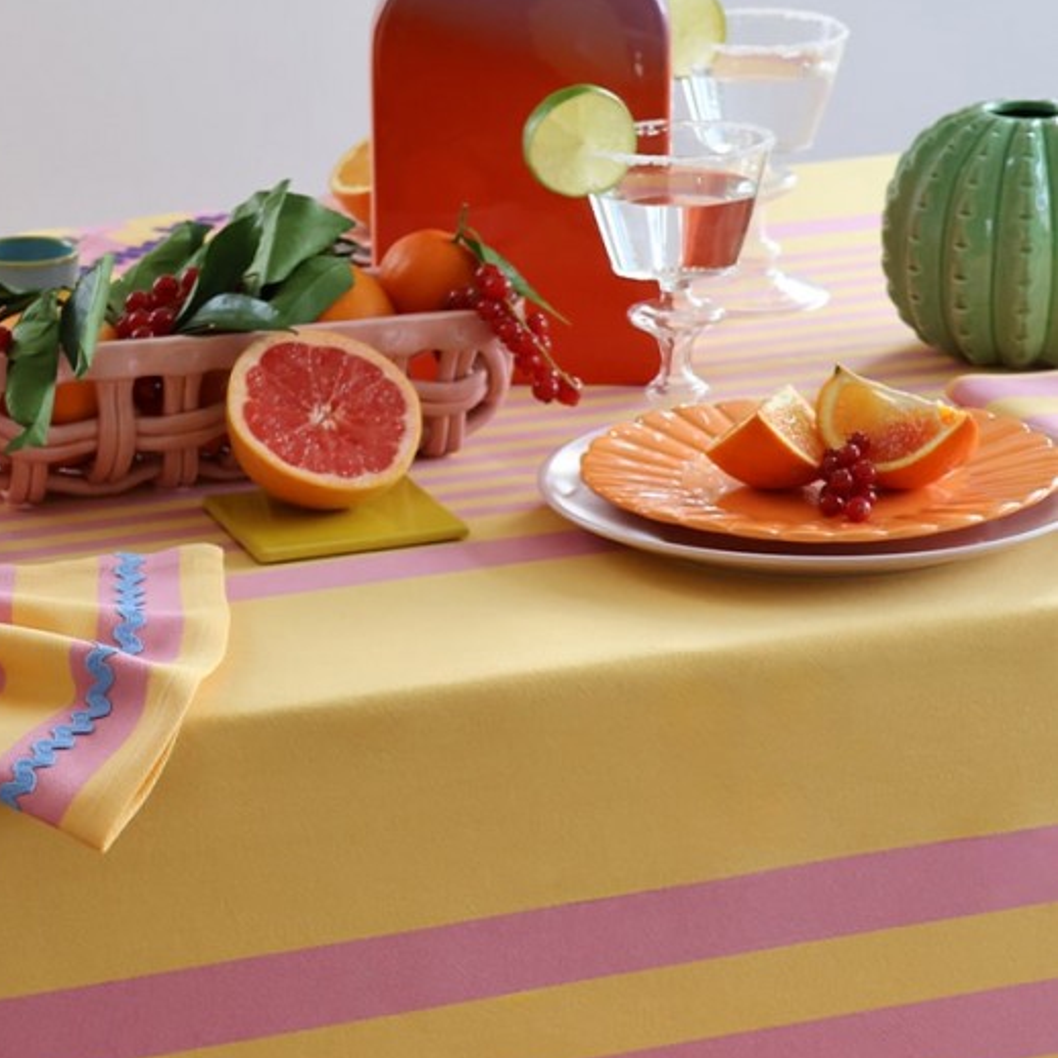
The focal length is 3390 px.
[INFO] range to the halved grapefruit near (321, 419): 173 centimetres
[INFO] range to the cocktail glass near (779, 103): 201 centimetres
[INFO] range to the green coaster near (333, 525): 171 centimetres
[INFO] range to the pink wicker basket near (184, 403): 175 centimetres
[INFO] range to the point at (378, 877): 155 centimetres
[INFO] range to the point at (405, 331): 177 centimetres
